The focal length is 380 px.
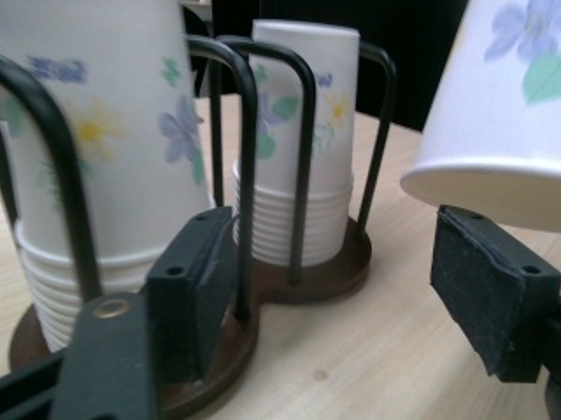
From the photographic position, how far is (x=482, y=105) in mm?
104

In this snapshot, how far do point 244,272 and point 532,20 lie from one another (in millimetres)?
135

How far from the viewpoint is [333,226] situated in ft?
0.71

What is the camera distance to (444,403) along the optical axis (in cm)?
16.2

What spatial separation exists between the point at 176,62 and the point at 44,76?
0.120 feet

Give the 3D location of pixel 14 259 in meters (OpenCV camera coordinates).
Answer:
(-0.155, 0.029, 0.227)

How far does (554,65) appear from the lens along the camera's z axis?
93 millimetres

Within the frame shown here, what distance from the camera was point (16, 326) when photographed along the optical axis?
0.555 feet

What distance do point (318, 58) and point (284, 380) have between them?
145 mm

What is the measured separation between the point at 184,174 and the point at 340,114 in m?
0.09

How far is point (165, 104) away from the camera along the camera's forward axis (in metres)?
0.12

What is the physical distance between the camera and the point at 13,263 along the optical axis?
0.737 ft

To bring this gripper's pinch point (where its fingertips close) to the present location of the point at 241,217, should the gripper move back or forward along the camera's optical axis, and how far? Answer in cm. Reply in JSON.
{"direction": "forward", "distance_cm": 4.4}

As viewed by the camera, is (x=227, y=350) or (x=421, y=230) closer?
(x=227, y=350)

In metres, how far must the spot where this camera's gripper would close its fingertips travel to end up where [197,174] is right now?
0.06

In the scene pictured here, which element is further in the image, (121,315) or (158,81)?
(158,81)

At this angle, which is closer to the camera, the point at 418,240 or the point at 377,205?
the point at 418,240

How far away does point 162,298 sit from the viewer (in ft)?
0.23

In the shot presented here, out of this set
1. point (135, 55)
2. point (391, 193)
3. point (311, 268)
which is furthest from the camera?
point (391, 193)

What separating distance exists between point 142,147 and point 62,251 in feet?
0.15

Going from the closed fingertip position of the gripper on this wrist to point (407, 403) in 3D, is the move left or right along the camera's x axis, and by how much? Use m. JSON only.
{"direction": "right", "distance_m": 0.040}

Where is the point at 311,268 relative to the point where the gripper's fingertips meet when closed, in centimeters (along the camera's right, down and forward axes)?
(0.2, 2.8, 10.7)

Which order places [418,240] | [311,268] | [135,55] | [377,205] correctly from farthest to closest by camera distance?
[377,205], [418,240], [311,268], [135,55]

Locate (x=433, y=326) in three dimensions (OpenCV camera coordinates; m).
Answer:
(0.083, 0.063, 0.202)

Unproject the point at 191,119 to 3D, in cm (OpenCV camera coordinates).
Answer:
(-3.1, -3.2, 13.4)

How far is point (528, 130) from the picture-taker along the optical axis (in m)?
0.09

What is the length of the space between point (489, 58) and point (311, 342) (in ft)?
0.47
